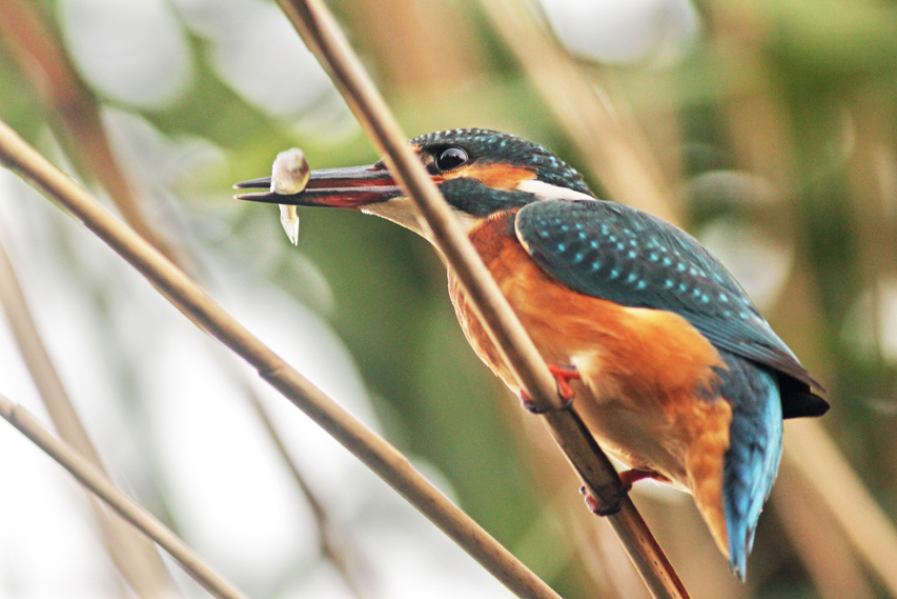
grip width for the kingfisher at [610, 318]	54 mm.
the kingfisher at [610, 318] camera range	306 mm.
